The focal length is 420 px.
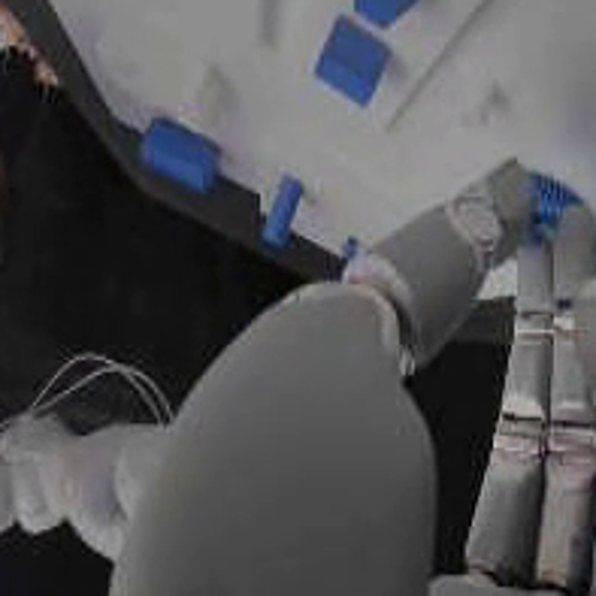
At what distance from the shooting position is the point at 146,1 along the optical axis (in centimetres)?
18.5

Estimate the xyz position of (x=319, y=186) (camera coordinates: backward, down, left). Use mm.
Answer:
(-282, -61, -13)

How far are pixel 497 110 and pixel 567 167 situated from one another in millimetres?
37

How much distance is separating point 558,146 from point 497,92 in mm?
32

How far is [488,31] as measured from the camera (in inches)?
4.48

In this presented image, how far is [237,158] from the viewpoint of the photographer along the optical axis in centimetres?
34.6

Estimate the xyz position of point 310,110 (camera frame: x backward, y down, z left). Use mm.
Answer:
(-219, -81, -3)

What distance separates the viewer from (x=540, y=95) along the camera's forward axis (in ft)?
0.399

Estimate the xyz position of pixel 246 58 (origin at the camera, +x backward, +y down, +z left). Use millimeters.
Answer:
(-205, -97, 31)

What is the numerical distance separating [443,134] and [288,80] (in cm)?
8.2

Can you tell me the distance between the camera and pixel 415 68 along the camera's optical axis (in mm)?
136

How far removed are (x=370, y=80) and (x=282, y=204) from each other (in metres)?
0.155

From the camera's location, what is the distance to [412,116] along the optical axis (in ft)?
0.576

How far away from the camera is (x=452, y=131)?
0.556 ft

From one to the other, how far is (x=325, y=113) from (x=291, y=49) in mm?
40

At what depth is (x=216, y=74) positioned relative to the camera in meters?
0.231

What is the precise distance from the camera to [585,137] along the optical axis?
0.402 feet

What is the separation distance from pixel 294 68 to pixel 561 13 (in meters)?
0.125
